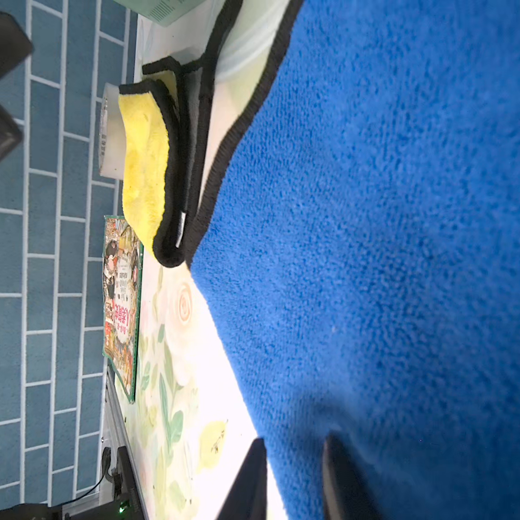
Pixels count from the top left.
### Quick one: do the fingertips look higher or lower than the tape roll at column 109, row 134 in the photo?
lower

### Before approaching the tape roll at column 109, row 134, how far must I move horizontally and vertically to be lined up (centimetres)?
19.8cm to the left, then 7.1cm up

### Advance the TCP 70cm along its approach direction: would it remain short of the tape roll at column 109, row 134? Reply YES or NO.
NO

